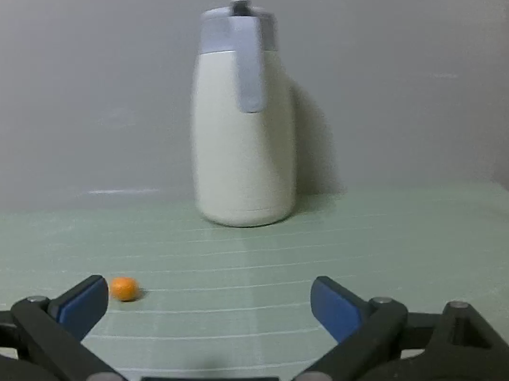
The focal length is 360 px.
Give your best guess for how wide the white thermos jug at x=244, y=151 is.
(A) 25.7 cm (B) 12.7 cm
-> (B) 12.7 cm
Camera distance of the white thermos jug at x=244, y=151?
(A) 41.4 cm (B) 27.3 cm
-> (A) 41.4 cm
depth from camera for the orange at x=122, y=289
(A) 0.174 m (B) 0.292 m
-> (B) 0.292 m
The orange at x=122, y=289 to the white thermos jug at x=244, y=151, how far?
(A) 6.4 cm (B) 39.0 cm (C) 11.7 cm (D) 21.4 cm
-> (D) 21.4 cm
